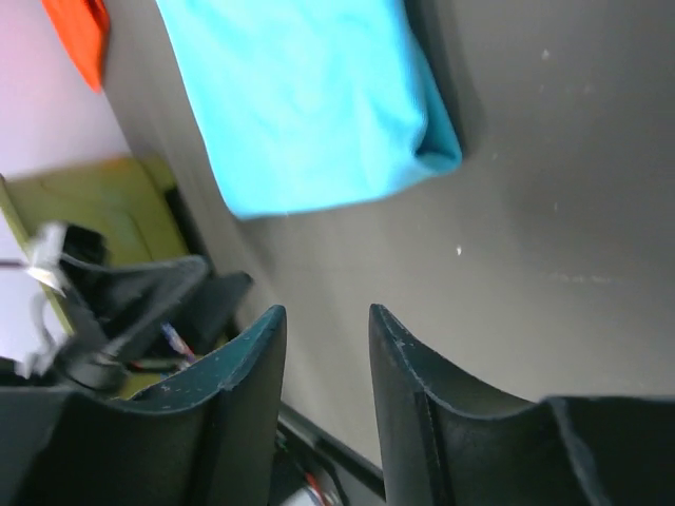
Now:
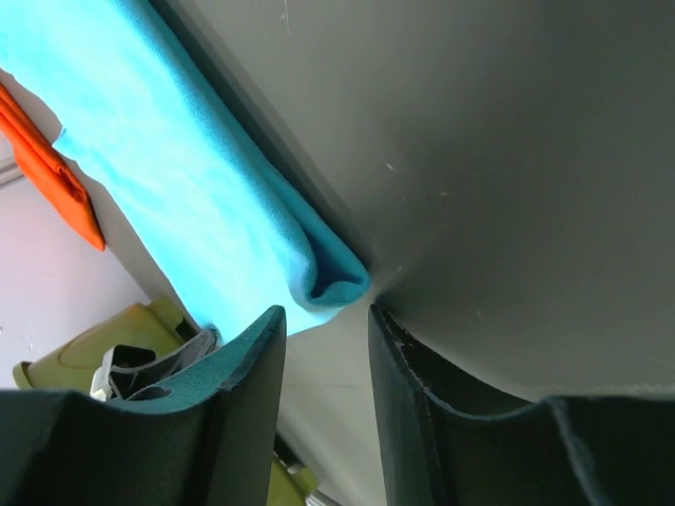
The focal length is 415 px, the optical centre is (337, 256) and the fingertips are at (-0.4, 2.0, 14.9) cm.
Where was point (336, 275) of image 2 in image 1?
[435, 146]
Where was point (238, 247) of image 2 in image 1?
[324, 99]
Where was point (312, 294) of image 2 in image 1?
[418, 152]
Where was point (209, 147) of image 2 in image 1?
out of view
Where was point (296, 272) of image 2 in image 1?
[406, 130]
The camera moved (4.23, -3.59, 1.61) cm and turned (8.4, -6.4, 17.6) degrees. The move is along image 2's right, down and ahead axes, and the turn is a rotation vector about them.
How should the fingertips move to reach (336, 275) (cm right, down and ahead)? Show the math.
Match in image 1: (435, 146)
Lens distortion: small
Without the rotation = (435, 146) rotated by (-8.4, 6.4, -17.6) degrees = (452, 175)
Shift in x = 452 - 336 = 116 px
Pixels from centre = 452 - 337 = 115 px
Depth = (focal length × move right - pixels from centre × move ahead) / shift = (415 × 4.23 - 115 × 1.61) / 116 = (1755.45 - 185.15) / 116 = 1570.3 / 116 = 13.5 cm
Right of the camera = (x - centre x) × depth / focal length = (336 - 337) × 13.5 / 415 = 0.0 cm
Down from the camera = (y - centre y) × depth / focal length = (275 - 256) × 13.5 / 415 = 0.6 cm
Offset = (right, down, depth) - fingertips = (0.0, 0.6, 13.5) - (-0.4, 2.0, 14.9) = (0.4, -1.4, -1.4) cm
Between the fingers? no
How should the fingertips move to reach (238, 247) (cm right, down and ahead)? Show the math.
Match in image 1: (324, 99)
Lens distortion: small
Without the rotation = (324, 99) rotated by (-8.4, 6.4, -17.6) degrees = (334, 169)
Shift in x = 334 - 238 = 96 px
Pixels from centre = 334 - 337 = -3 px
Depth = (focal length × move right - pixels from centre × move ahead) / shift = (415 × 4.23 - (-3) × 1.61) / 96 = (1755.45 - (-4.83)) / 96 = 1760.28 / 96 = 18.3 cm
Right of the camera = (x - centre x) × depth / focal length = (238 - 337) × 18.3 / 415 = -4.4 cm
Down from the camera = (y - centre y) × depth / focal length = (247 - 256) × 18.3 / 415 = -0.4 cm
Offset = (right, down, depth) - fingertips = (-4.4, -0.4, 18.3) - (-0.4, 2.0, 14.9) = (-4.0, -2.4, 3.4) cm
Between the fingers? no
